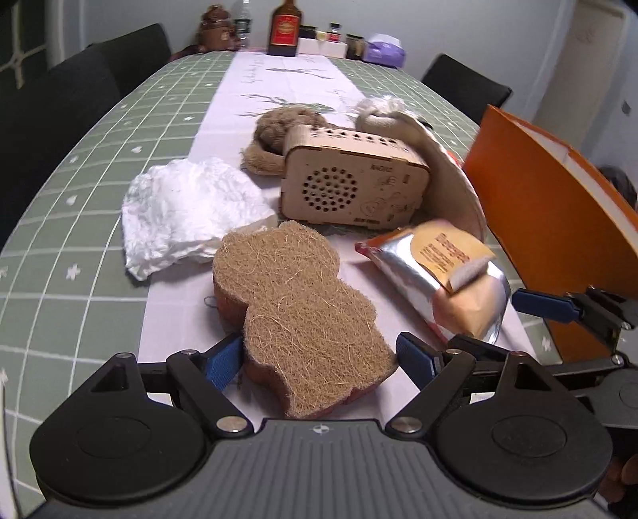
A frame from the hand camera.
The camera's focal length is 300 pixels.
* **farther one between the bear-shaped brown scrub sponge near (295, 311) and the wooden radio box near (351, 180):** wooden radio box
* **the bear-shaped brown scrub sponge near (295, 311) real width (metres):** 0.063
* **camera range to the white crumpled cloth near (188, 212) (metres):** 0.202
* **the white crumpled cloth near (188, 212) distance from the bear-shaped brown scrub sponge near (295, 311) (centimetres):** 12.2
